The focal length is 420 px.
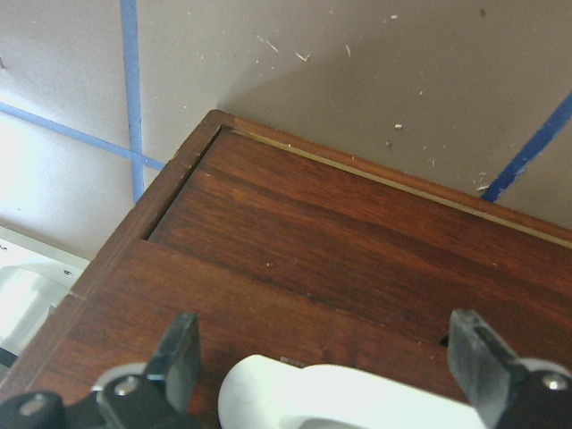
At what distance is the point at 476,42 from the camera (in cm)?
19.8

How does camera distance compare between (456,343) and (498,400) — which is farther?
(456,343)

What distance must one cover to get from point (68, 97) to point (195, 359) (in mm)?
243

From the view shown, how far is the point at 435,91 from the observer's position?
0.220 metres

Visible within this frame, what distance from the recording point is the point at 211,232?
0.202 metres

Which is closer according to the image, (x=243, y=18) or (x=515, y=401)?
(x=515, y=401)

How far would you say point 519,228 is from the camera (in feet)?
0.814

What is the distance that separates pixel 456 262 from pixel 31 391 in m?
0.195

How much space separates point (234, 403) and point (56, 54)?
0.248 m

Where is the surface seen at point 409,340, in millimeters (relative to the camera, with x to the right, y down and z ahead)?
(53, 57, 188)

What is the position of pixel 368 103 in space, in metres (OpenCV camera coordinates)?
(0.043, -0.062, 0.236)

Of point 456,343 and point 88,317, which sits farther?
point 88,317

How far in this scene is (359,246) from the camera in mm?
216

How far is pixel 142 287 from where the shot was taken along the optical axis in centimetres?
17.3

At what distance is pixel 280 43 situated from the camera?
0.741 feet

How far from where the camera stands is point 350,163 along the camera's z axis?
0.256 metres

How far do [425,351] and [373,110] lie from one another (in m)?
0.132

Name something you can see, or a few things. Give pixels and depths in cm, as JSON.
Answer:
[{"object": "white bar handle", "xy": [340, 398], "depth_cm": 16.8}]
